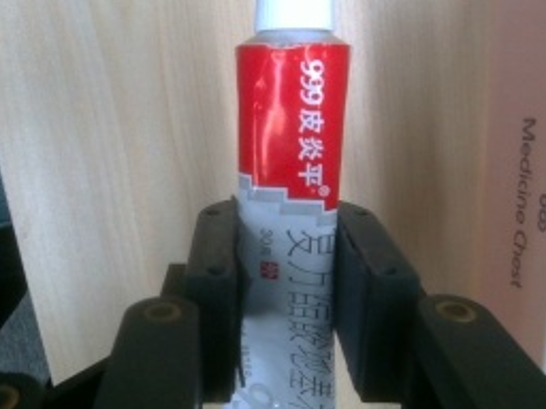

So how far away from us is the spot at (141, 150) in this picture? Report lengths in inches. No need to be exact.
7 inches
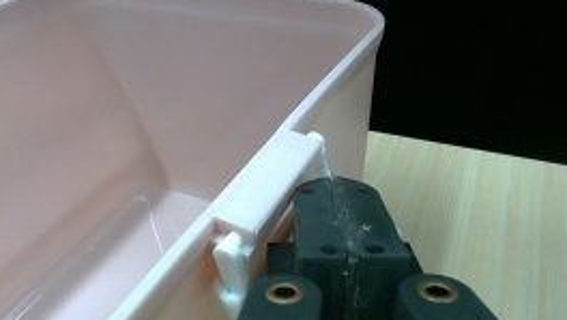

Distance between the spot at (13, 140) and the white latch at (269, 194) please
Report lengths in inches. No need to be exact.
7 inches
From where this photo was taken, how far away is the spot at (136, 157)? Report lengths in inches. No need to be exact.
11 inches
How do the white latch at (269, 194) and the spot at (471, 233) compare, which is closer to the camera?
the white latch at (269, 194)
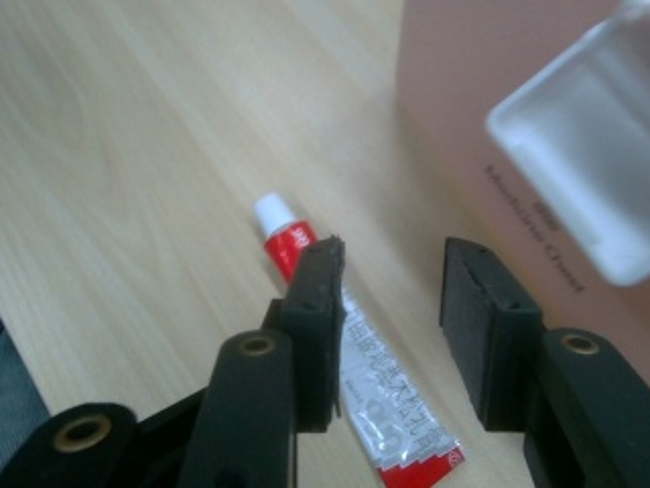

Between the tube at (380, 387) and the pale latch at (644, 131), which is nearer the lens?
the pale latch
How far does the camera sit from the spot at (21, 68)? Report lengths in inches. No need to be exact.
9 inches
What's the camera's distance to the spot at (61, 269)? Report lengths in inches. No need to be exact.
8 inches
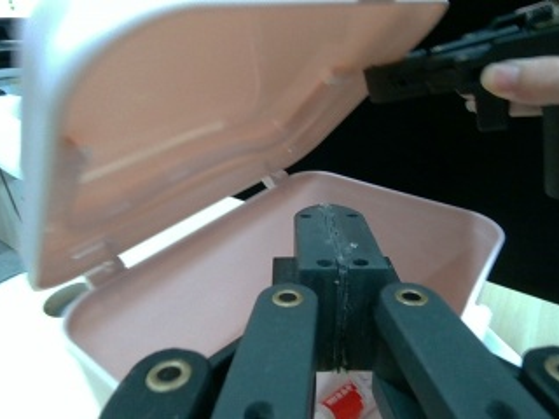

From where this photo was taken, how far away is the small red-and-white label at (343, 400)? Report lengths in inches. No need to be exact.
10 inches
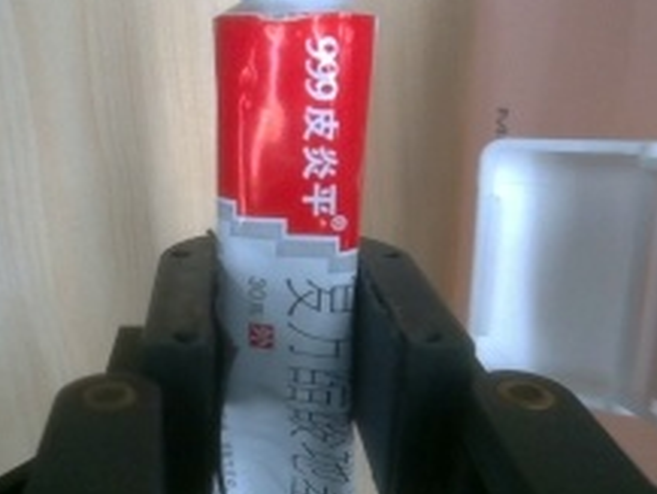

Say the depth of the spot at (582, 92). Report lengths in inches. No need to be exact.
6 inches
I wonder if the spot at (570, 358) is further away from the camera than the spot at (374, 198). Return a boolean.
false
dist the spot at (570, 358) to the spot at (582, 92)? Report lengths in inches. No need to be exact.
2 inches
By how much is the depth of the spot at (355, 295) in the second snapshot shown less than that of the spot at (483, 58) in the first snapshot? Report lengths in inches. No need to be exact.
4 inches
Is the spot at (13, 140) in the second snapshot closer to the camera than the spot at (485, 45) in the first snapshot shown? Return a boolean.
false
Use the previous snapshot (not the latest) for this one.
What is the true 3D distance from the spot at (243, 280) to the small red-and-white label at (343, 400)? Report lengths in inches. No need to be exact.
4 inches
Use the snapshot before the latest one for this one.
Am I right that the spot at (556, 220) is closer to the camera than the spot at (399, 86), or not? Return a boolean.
false
